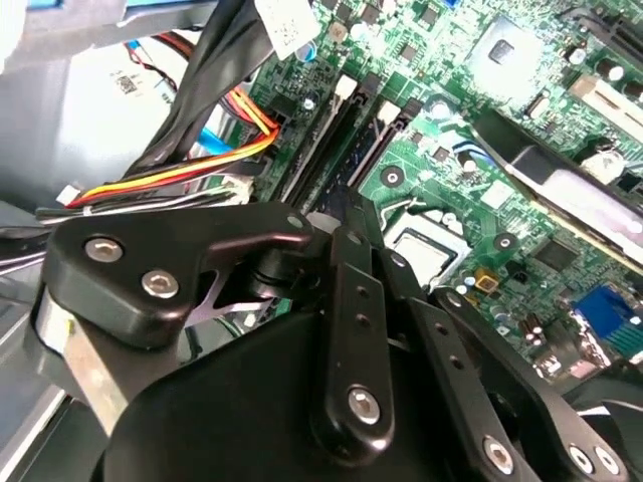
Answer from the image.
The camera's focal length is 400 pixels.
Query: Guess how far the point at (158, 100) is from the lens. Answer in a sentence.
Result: From the lens, the point at (158, 100) is about 14.8 centimeters away.
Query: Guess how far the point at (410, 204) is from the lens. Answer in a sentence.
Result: From the lens, the point at (410, 204) is about 20.7 centimeters away.
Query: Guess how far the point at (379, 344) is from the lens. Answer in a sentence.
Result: From the lens, the point at (379, 344) is about 8.0 centimeters away.
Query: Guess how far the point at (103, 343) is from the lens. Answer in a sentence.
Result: From the lens, the point at (103, 343) is about 7.0 centimeters away.
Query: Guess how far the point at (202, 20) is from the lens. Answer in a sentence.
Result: From the lens, the point at (202, 20) is about 12.4 centimeters away.
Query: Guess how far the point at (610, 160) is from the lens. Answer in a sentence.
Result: From the lens, the point at (610, 160) is about 18.3 centimeters away.
